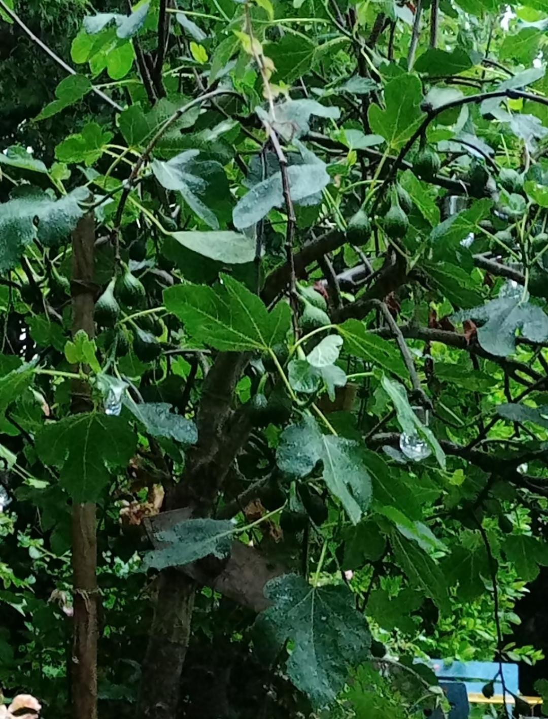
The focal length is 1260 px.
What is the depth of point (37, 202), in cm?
134.9
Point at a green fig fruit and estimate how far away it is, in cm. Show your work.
Location: (396, 220)
Opposite edges: (395, 191), (396, 239)
Apparent span = √((396 − 395)² + (239 − 191)²) = 48 px
True span ≈ 5.3 cm
Distance from the camera = focal length × true span / apparent span = 1260 × 5.3 / 48 = 139.1 cm
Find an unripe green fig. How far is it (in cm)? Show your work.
Location: (107, 307)
Opposite edges: (104, 327), (113, 277)
Apparent span = √((113 − 104)² + (327 − 277)²) = 51 px
True span ≈ 5.3 cm
Distance from the camera = focal length × true span / apparent span = 1260 × 5.3 / 51 = 130.9 cm
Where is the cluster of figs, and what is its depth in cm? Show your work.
Location: (111, 315)
Opposite edges: (113, 277), (146, 361)
Apparent span = √((146 − 113)² + (361 − 277)²) = 90 px
True span ≈ 9.9 cm
Distance from the camera = focal length × true span / apparent span = 1260 × 9.9 / 90 = 138.6 cm
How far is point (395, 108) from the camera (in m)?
1.406
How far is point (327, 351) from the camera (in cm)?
114.3
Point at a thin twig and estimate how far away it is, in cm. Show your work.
Location: (289, 224)
Opposite edges: (271, 126), (296, 336)
Apparent span = √((296 − 271)² + (336 − 126)²) = 211 px
True span ≈ 20.0 cm
Distance from the camera = focal length × true span / apparent span = 1260 × 20.0 / 211 = 119.4 cm
